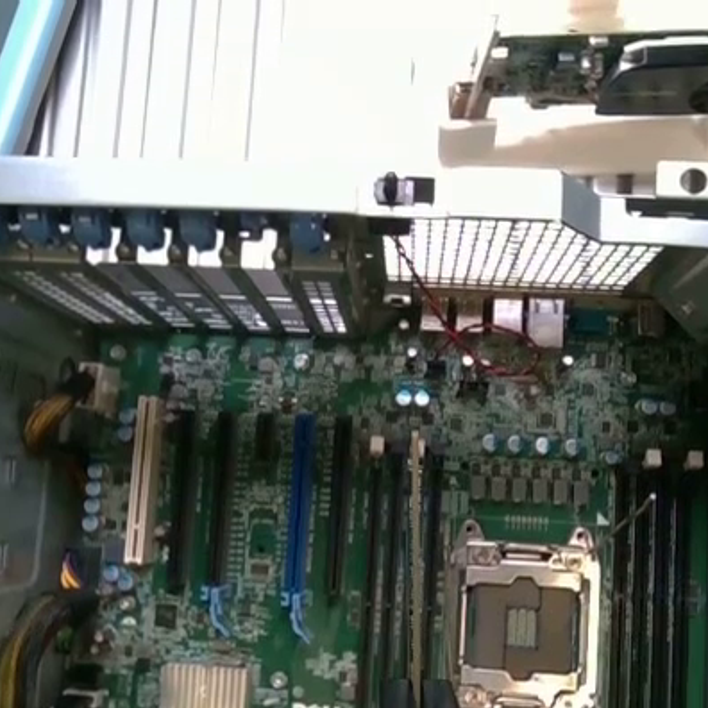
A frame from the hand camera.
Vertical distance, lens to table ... 36.9 centimetres
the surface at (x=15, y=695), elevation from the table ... 7.8 centimetres
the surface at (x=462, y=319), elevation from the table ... 2.6 centimetres
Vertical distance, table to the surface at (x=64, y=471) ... 1.7 centimetres
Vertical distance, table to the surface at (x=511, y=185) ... 16.2 centimetres
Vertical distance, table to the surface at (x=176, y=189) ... 16.1 centimetres
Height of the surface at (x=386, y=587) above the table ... 0.0 centimetres
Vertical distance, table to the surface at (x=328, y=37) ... 0.0 centimetres
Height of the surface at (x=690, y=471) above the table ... 1.6 centimetres
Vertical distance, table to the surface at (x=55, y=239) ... 12.5 centimetres
